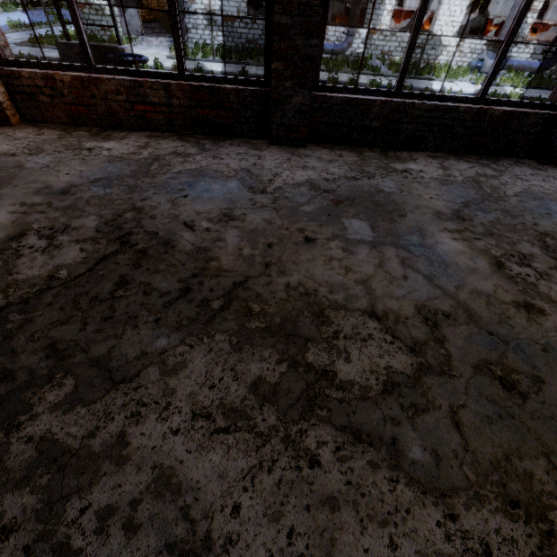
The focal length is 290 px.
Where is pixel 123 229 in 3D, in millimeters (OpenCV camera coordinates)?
(-1495, -471, 2777)

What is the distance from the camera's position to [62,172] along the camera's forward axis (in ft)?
11.5

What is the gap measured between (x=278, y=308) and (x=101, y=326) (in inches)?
49.1

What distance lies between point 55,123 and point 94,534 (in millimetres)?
5603

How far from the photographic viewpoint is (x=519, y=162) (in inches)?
188

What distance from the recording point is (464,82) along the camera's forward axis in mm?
16356

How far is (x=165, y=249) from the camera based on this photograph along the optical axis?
8.57 feet

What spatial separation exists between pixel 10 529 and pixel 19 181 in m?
3.48

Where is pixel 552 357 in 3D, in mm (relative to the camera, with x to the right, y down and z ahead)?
(1965, 564, 2055)

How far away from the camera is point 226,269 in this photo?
8.11ft

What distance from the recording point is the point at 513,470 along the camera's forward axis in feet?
4.99

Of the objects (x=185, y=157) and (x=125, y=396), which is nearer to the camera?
(x=125, y=396)

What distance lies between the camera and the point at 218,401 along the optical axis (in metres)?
1.68

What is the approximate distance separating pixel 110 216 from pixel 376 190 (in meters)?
3.12

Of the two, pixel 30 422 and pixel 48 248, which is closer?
pixel 30 422

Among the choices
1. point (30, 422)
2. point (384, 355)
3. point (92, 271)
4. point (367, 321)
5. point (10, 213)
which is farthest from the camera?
point (10, 213)

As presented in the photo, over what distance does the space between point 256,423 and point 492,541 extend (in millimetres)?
1208

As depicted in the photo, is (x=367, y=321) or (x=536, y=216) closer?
(x=367, y=321)

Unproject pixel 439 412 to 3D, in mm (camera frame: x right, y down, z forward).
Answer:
(965, 804, 1714)

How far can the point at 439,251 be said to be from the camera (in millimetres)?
2871

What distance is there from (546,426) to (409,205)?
2.52m

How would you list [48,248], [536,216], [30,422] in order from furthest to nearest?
[536,216] > [48,248] > [30,422]

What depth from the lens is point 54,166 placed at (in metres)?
3.59
